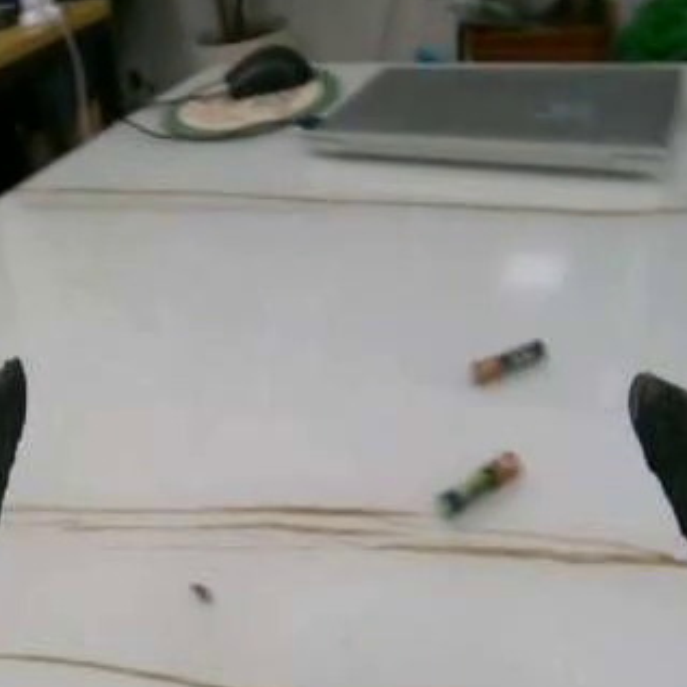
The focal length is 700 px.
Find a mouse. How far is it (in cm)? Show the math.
Position in the image: (274, 68)
Endpoints: (225, 79), (308, 61)
Apparent size = √((308 − 225)² + (79 − 61)²) = 85 px
Real size ≈ 10.1 cm
Distance from the camera = focal length × real size / apparent size = 700 × 10.1 / 85 = 83.2 cm
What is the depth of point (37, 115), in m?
2.187
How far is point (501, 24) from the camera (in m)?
1.959
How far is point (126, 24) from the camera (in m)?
3.015
